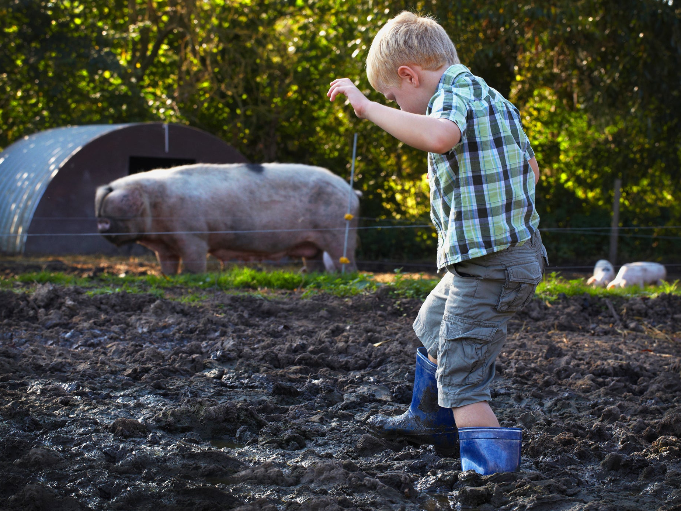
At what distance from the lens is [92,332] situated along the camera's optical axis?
419 cm

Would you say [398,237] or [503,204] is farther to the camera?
[398,237]

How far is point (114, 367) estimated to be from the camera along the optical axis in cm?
346

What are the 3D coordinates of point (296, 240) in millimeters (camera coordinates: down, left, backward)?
(-185, 538, -8263)

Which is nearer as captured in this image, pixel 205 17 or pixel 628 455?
pixel 628 455

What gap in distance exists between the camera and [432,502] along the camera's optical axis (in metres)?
2.11

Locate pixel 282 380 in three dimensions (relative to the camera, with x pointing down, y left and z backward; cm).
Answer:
(63, 29, -337)

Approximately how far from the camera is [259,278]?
636cm

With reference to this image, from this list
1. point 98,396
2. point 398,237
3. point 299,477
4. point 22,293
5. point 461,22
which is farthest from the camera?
point 398,237

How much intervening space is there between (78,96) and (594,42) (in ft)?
32.3

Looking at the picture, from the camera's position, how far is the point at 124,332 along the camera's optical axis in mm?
4236

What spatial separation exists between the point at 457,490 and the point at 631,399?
4.79 ft

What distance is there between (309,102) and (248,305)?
9.73 metres

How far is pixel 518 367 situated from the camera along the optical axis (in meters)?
3.69

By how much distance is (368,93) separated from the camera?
10.5 m

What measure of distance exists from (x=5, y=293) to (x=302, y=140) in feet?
32.4

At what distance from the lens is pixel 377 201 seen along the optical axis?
1277 cm

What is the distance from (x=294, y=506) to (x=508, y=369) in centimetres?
200

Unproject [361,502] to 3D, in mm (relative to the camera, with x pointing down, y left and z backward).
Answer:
(749, -63, -2047)

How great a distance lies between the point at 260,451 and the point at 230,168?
6.05 meters

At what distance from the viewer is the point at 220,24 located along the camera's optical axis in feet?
44.1

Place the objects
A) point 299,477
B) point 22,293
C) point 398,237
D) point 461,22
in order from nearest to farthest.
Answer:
1. point 299,477
2. point 22,293
3. point 461,22
4. point 398,237
